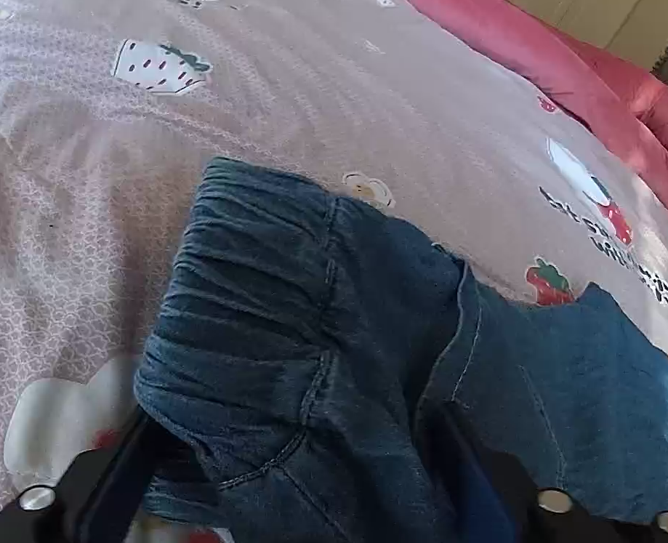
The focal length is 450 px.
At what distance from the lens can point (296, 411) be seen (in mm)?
87

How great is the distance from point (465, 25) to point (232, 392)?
0.73 meters

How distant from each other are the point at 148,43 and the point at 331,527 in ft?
0.96

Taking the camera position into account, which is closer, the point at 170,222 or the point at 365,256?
the point at 365,256

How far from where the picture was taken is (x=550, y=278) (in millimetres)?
302

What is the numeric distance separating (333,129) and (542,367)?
19.1 centimetres

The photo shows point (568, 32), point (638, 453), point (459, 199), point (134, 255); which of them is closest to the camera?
point (134, 255)

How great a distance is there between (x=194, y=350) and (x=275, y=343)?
17mm

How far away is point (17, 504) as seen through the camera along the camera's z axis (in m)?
0.06

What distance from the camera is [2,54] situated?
189mm

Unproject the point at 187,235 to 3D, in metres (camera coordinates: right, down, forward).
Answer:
(-0.032, -0.008, 0.094)

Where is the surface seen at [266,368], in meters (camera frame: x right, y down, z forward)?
(-0.014, 0.020, 0.088)

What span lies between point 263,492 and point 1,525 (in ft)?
0.17

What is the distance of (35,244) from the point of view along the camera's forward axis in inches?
5.20

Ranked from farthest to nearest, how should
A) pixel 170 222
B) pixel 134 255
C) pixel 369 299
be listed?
pixel 170 222, pixel 134 255, pixel 369 299

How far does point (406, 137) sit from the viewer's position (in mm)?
322

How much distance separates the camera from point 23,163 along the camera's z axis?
153mm

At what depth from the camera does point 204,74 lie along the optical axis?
25.7 cm

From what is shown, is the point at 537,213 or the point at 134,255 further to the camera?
the point at 537,213

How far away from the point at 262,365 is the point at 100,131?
0.536 feet

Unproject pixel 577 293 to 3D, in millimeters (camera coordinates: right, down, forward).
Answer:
(189, 14, 309)

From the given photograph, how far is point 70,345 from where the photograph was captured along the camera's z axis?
0.372 ft
